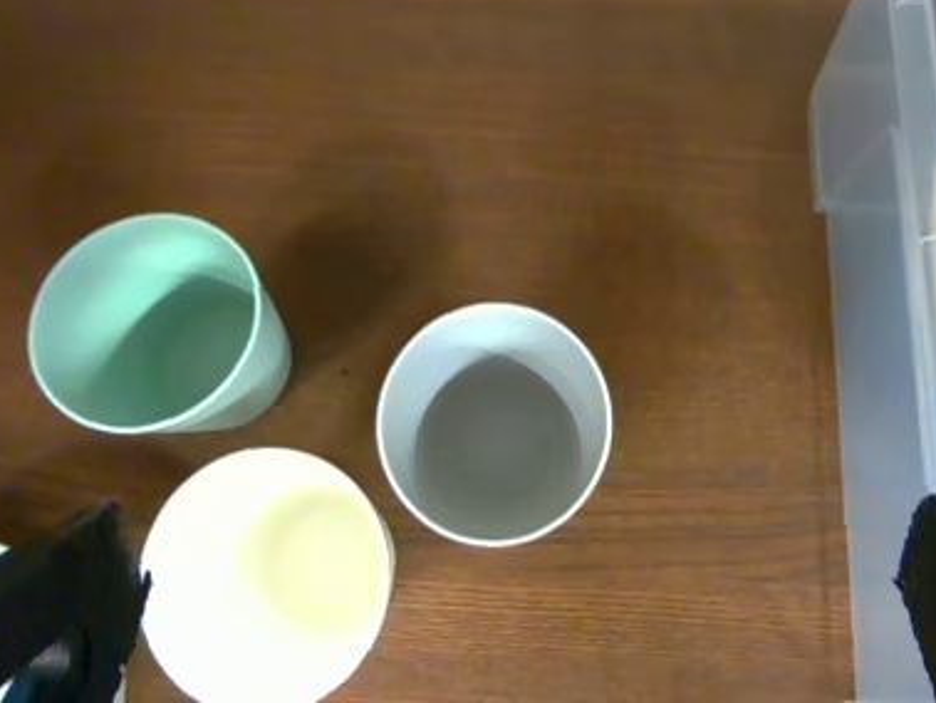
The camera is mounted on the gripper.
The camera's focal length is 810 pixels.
Estimate the gripper-frame move that brings the fingertips to the cream cup at (x=266, y=570).
(A) right by 4.0 inches, down by 7.0 inches, forward by 6.2 inches (B) left by 4.0 inches, up by 7.0 inches, forward by 6.2 inches (C) left by 4.0 inches, down by 7.0 inches, forward by 6.2 inches (D) right by 4.0 inches, up by 7.0 inches, forward by 6.2 inches
-> C
Does the TCP fall short of the grey-white cup at (x=494, y=422) after 4 inches along its heading?
(A) No (B) Yes
-> B
Sideways, where's the container at (x=880, y=184) compared to the fingertips?
(A) left by 4.7 inches (B) right by 4.7 inches
-> B
With 4.2 inches more along my pointing direction, would I still be short of the green cup at (x=152, y=327)?
(A) No (B) Yes
-> B
Does the end effector need a leftward or rightward shift to align with the green cup at (x=152, y=327)?
(A) left (B) right
-> A
In the direction the fingers point, how far is the container at (x=880, y=184) ahead of the jaws?
(A) 4.5 inches (B) 7.3 inches
-> B
gripper has to go left to reach the grey-white cup at (x=494, y=422)?
(A) No (B) Yes
-> B
